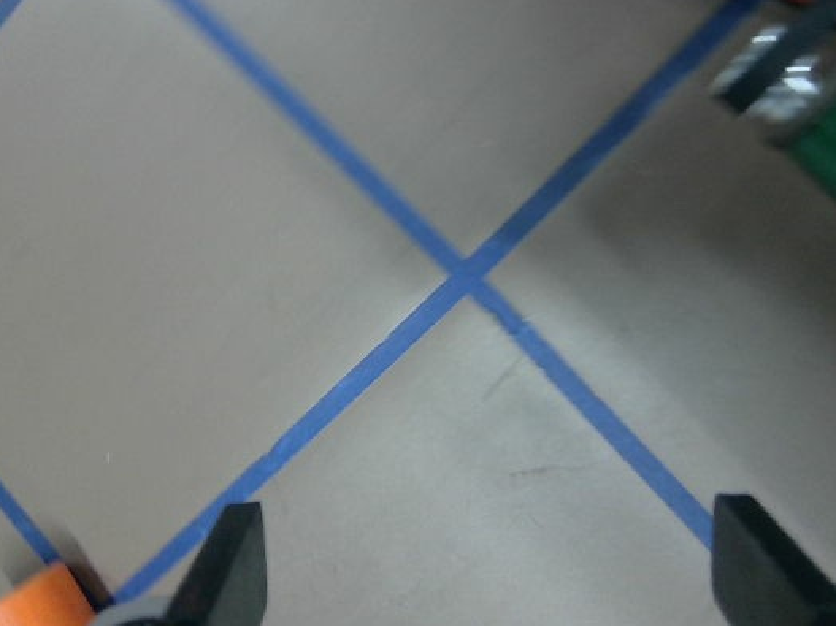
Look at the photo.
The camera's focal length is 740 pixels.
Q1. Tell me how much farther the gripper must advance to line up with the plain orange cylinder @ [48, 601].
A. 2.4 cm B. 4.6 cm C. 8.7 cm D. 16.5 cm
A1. D

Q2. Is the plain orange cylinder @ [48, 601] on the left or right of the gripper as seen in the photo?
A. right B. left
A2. B

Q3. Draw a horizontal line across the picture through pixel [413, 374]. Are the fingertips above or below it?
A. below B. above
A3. A

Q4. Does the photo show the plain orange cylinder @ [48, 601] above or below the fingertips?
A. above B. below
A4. B

